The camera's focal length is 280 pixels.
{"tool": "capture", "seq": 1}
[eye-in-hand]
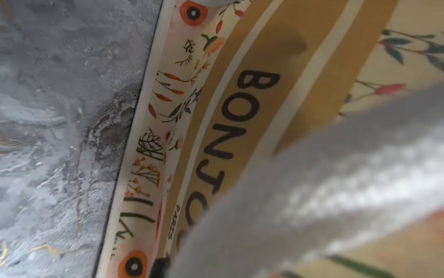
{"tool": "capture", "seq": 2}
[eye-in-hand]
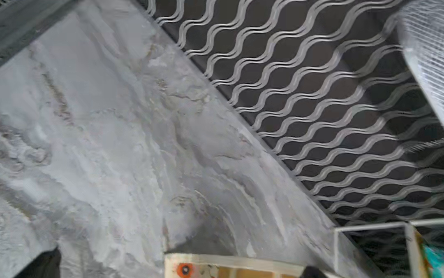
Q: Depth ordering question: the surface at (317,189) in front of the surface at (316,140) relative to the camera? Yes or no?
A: no
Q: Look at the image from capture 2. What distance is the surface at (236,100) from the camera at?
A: 598 mm
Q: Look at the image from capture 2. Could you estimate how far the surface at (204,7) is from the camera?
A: 474 mm
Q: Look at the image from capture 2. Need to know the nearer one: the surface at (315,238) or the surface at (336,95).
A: the surface at (336,95)
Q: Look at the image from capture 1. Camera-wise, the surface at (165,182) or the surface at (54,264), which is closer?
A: the surface at (54,264)
